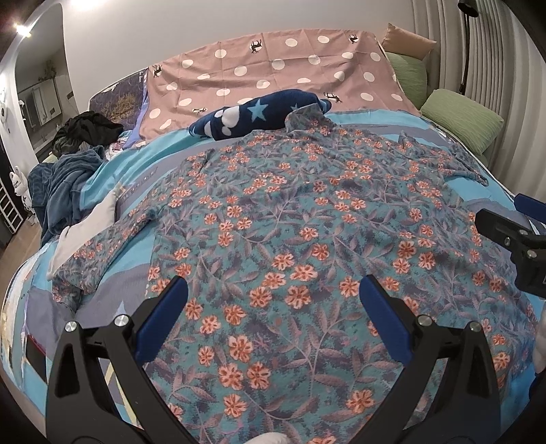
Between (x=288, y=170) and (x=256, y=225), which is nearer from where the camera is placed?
(x=256, y=225)

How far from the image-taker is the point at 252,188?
0.286 meters

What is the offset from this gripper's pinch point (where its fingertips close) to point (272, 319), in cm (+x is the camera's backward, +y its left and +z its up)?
(-1.8, 0.0, -4.5)

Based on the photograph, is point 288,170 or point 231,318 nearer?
point 231,318

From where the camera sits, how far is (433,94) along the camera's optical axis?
33.55 inches

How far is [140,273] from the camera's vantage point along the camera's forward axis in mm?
205

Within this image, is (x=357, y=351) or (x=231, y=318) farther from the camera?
(x=231, y=318)

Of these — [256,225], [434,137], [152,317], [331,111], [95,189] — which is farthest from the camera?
[331,111]

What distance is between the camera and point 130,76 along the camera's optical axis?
863 mm

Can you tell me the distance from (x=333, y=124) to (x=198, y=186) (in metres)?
0.299

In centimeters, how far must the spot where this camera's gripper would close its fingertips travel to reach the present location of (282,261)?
6.0

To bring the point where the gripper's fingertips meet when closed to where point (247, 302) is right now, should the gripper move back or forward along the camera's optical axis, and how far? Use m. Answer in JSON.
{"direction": "forward", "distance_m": 0.030}

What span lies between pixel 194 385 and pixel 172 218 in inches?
7.88

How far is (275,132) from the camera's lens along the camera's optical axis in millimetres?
443

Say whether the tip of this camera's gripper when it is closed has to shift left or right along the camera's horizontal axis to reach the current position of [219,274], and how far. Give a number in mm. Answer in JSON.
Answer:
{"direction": "left", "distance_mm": 50}

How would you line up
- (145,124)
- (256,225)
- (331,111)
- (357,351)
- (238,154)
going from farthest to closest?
(145,124)
(331,111)
(238,154)
(256,225)
(357,351)

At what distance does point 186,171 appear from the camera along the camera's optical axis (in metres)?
0.339

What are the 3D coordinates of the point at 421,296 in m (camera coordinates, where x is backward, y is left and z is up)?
(-0.139, -0.130, -0.070)

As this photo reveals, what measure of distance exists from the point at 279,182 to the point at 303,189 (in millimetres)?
42

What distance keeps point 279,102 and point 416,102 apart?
3.771ft

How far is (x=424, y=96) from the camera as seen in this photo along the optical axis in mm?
952

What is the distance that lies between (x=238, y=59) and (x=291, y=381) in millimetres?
1253

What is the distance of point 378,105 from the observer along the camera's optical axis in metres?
0.815

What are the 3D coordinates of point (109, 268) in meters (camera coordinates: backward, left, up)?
(-0.243, 0.254, -0.081)

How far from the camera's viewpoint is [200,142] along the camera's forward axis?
59.9cm

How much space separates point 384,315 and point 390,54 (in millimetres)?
1497

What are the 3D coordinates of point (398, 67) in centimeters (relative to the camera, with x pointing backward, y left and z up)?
(-87.8, -77.5, 92.0)
